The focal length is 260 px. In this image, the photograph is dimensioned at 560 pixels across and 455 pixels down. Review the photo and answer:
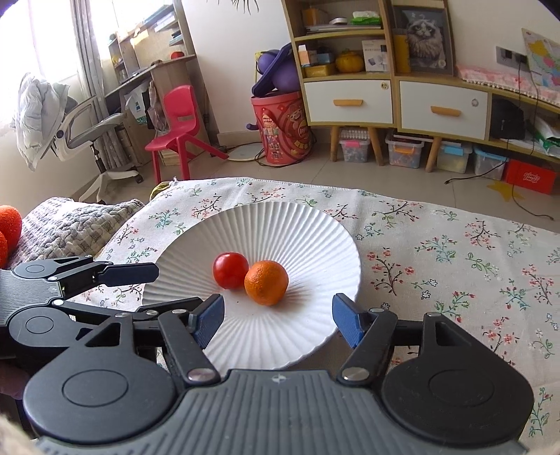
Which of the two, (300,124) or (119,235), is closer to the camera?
(119,235)

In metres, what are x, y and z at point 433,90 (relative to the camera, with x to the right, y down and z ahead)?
(0.567, -0.541, 0.712)

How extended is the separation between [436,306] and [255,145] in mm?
1461

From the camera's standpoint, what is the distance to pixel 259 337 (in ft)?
0.661

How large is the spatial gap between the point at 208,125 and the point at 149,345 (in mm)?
1842

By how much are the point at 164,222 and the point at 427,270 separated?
0.378 metres

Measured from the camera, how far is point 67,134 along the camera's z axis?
1.092m

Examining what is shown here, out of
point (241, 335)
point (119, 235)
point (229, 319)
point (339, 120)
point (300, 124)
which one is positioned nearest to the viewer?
point (241, 335)

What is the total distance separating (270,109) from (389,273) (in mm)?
1052

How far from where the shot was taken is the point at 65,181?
55.46 inches

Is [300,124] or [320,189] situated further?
[300,124]

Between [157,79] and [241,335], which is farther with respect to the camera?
[157,79]

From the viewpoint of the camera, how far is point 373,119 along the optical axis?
92.2 cm

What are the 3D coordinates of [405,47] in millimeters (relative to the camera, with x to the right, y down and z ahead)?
(511, -771, 745)

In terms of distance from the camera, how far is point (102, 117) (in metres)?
1.510

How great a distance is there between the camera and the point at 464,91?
2.125ft

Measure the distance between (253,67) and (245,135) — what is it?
1.481ft

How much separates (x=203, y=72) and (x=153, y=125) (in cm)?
47.3

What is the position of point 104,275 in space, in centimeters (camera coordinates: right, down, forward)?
(-14.2, 3.0, 17.7)

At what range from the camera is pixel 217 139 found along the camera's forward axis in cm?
169.9

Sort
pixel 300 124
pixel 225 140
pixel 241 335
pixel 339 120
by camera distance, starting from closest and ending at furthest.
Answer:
1. pixel 241 335
2. pixel 339 120
3. pixel 300 124
4. pixel 225 140

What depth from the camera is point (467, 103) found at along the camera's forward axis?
2.206 feet

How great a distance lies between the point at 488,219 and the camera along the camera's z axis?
0.275m
